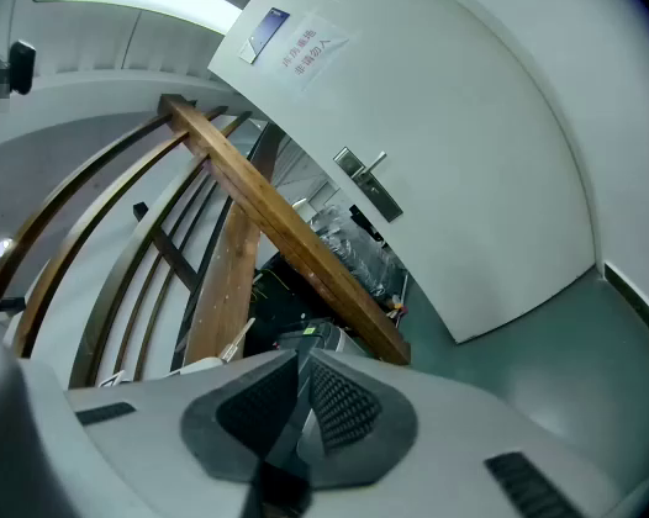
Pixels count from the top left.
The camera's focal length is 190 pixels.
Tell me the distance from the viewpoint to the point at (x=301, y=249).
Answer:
Somewhere near 0.932 meters.
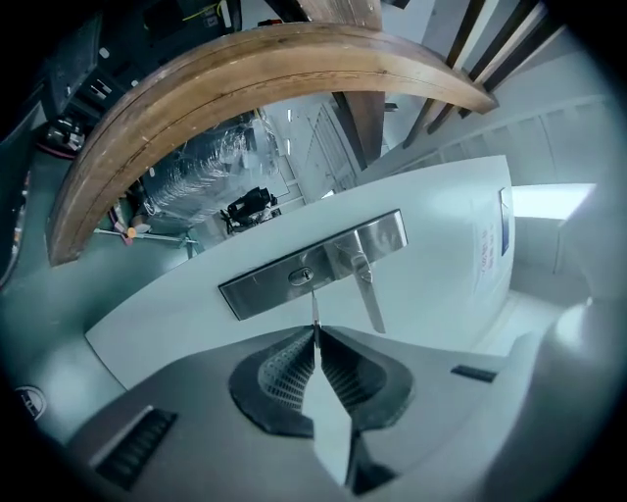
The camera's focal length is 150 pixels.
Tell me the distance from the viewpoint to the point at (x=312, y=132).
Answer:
Somewhere near 2.898 meters.
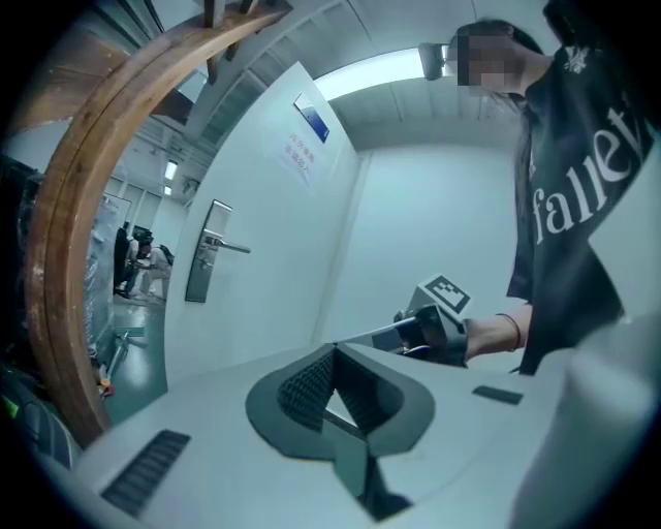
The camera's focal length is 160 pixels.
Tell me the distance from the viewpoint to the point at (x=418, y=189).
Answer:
Somewhere near 0.946 meters.
